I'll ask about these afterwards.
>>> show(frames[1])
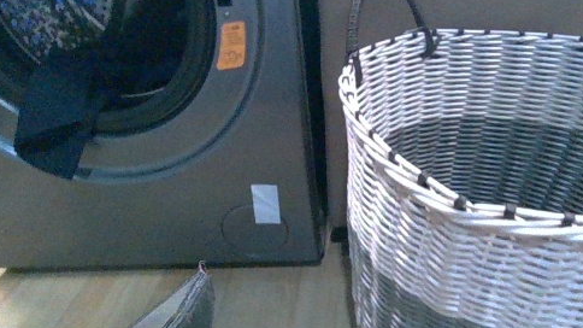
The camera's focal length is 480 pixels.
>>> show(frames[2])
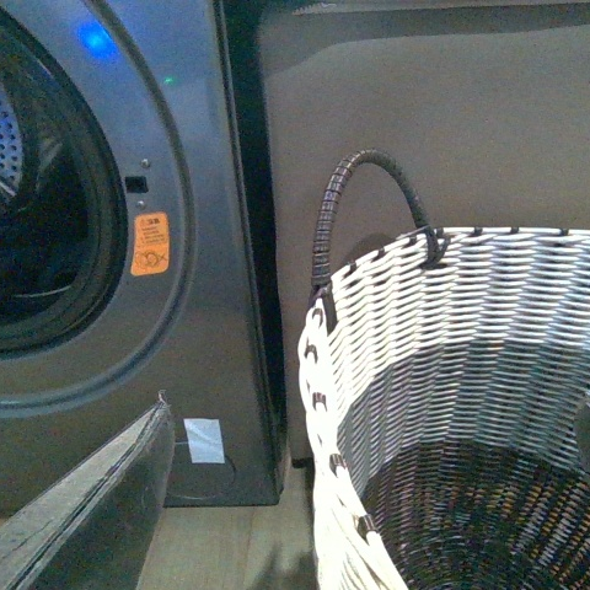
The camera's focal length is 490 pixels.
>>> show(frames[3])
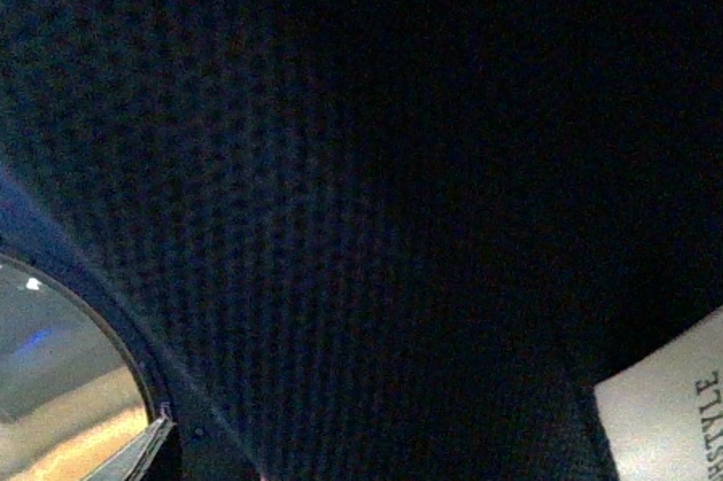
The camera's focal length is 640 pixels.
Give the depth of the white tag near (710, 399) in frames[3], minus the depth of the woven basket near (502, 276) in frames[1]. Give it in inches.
-9.7

